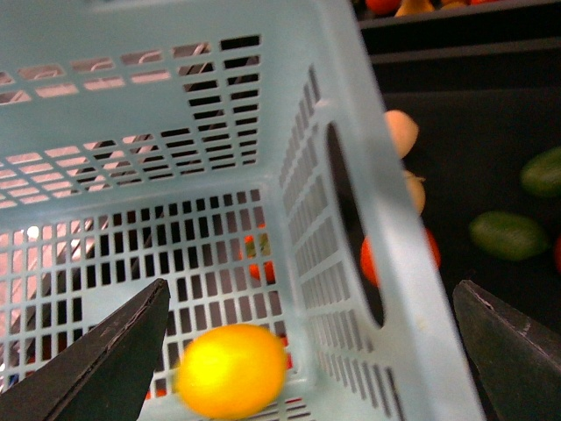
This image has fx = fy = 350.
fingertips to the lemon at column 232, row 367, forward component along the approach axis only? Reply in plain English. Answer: Approximately 83 millimetres.
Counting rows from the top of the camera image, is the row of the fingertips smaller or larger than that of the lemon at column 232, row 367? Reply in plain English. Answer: The row number is smaller for the fingertips.
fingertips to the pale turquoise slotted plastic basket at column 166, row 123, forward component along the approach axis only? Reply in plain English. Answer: Approximately 187 millimetres.
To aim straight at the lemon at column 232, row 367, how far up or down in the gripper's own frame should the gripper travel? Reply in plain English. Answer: Move 147 millimetres down.
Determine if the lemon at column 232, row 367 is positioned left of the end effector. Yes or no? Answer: yes
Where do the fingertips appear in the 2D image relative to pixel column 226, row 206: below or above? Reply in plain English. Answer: In the 2D image, the fingertips are below pixel column 226, row 206.
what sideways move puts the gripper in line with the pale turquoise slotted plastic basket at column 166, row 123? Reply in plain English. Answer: Approximately 95 millimetres to the left.
